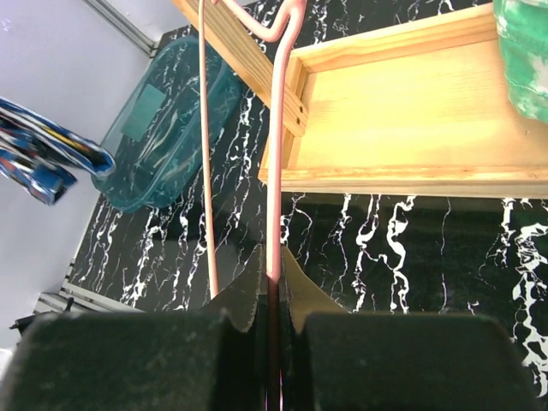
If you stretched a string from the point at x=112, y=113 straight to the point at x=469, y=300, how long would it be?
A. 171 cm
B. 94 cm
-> B. 94 cm
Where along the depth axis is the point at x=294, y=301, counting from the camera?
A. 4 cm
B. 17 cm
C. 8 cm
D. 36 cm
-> C. 8 cm
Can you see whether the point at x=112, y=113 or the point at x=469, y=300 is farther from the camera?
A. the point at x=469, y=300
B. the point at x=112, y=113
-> B. the point at x=112, y=113
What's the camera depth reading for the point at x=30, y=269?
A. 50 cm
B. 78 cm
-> B. 78 cm
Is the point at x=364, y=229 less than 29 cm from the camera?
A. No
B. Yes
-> A. No
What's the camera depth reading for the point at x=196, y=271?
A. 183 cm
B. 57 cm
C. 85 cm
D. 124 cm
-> B. 57 cm
